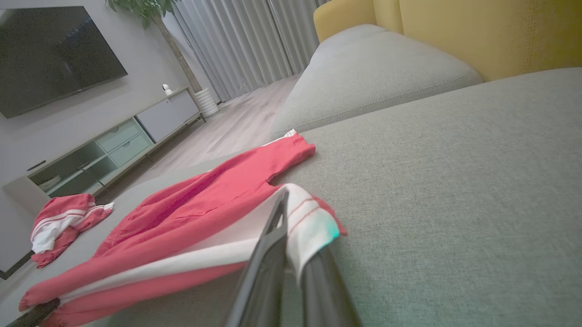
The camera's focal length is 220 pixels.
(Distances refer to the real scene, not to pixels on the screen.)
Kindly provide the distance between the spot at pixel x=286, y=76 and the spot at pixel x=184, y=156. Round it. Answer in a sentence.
distance from the spot at pixel x=286, y=76 to the spot at pixel x=184, y=156 is roughly 230 cm

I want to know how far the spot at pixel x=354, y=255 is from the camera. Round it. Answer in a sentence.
Relative to the camera, the spot at pixel x=354, y=255 sits at a depth of 18 cm.

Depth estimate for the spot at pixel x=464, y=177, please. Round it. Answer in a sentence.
Looking through the camera, the spot at pixel x=464, y=177 is about 20 cm away.

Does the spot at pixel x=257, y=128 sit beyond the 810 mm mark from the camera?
yes

